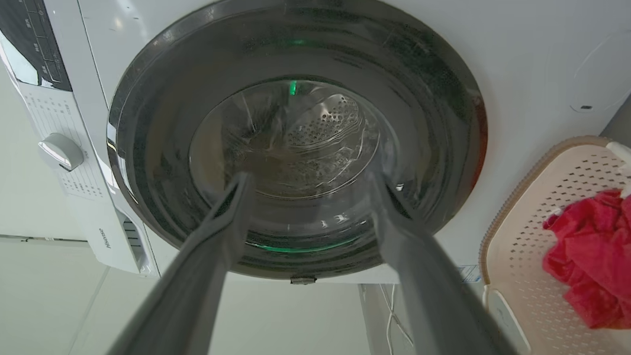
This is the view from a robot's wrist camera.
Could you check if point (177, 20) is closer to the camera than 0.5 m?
yes
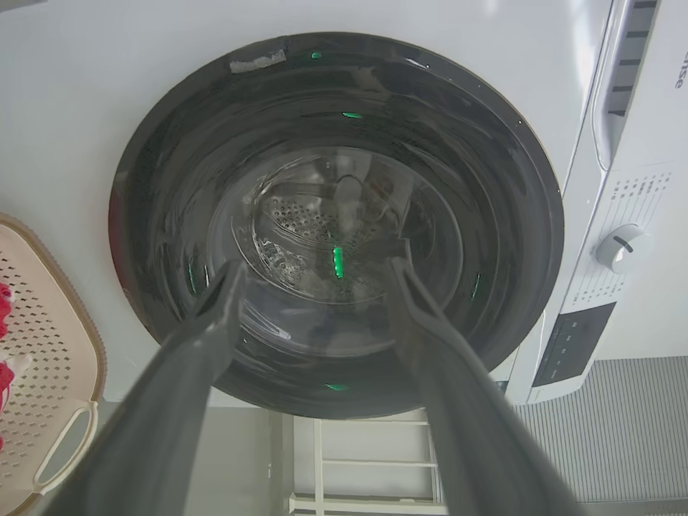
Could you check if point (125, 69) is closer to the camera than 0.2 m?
no
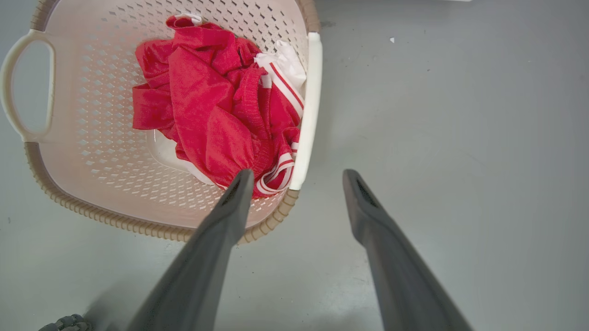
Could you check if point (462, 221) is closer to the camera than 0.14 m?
no
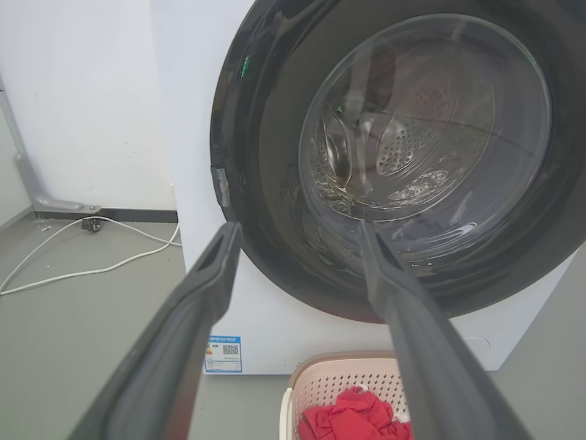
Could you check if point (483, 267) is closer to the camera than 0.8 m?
yes
